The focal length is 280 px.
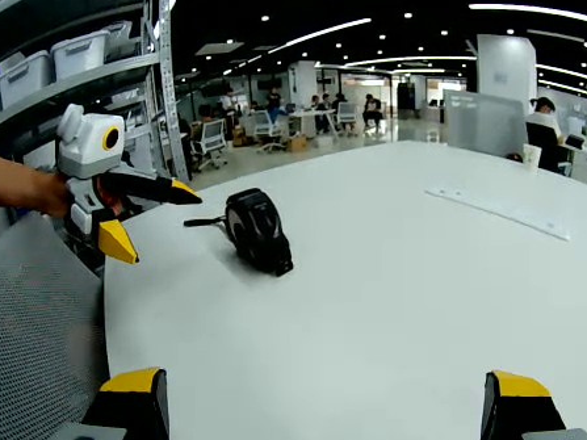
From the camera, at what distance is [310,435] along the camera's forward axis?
5.39 inches

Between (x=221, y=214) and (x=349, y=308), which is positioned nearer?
(x=349, y=308)

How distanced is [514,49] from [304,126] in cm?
401.8

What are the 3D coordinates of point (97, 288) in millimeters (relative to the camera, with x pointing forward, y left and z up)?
(335, 299, -95)

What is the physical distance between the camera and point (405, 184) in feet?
1.722

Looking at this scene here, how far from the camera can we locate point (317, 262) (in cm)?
31.8

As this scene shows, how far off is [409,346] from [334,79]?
6.191 metres

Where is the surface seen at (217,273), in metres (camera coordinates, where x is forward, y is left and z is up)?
(0.328, 0.094, -0.064)

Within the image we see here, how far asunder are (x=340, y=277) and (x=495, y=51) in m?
4.957

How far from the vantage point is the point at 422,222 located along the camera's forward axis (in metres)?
0.369

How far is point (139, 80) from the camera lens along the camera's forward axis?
1348 millimetres

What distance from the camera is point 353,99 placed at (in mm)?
5395

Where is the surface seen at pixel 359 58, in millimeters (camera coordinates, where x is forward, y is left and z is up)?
(5247, -1323, 3575)

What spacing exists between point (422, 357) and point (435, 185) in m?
0.415

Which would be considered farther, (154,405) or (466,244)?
(466,244)

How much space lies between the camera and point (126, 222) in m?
0.588

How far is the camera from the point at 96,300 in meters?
0.317

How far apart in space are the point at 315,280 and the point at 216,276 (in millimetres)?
122

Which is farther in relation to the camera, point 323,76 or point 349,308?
point 323,76

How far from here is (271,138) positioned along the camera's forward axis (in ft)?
16.807

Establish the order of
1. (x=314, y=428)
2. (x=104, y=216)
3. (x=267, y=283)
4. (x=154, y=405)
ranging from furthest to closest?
1. (x=267, y=283)
2. (x=104, y=216)
3. (x=314, y=428)
4. (x=154, y=405)

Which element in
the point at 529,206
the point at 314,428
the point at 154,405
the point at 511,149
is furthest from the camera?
the point at 511,149

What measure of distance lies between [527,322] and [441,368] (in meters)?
0.104
